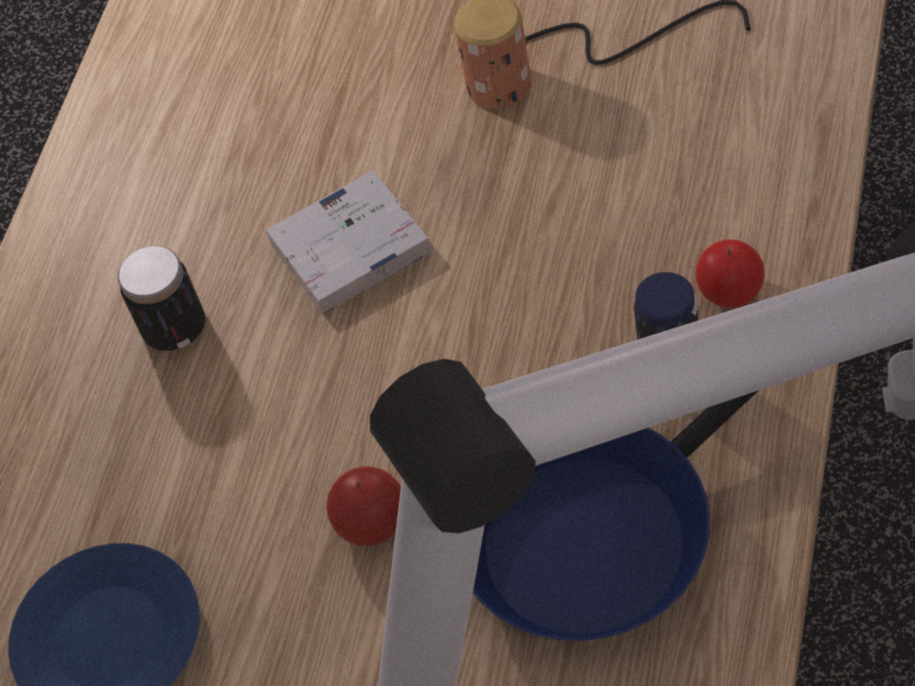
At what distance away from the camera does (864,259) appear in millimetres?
2715

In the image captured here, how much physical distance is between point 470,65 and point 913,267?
824 mm

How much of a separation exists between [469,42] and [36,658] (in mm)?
784

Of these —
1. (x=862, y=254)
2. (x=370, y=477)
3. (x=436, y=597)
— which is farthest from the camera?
(x=862, y=254)

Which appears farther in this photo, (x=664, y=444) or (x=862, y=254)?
(x=862, y=254)

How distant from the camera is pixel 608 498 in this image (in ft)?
5.842

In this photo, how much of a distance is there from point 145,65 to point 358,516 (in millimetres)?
729

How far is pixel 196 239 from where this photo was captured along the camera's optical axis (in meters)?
2.041

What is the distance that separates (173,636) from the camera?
1754mm

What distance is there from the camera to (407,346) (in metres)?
1.920

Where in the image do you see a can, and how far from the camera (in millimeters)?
(493, 52), 2010 millimeters

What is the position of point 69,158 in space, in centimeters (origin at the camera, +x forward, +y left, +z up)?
(213.6, 44.4, 21.1)

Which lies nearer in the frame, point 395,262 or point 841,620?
point 395,262

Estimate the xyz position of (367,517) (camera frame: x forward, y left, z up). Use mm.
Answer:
(1740, 84, -163)

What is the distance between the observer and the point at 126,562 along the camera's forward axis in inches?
71.04

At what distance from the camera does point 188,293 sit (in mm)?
1914

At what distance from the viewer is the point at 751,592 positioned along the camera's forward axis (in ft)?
5.604

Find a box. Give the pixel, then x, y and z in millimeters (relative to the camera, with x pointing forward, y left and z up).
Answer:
[348,242], at (1977, 115, 107)

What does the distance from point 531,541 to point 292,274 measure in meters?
0.426
